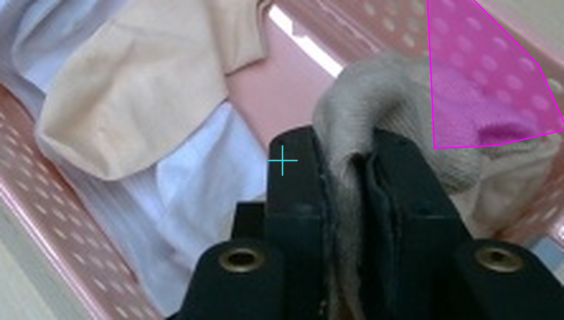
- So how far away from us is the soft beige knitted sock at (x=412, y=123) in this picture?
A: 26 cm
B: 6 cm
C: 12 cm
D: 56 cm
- C
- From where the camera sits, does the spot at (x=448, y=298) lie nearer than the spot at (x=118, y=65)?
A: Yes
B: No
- A
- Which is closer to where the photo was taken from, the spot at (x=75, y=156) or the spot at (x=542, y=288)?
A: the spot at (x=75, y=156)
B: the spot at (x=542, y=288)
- B
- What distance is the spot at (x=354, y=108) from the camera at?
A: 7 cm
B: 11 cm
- B
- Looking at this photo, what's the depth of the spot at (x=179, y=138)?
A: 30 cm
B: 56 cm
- A
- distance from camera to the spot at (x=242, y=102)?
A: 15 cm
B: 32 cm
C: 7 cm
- B
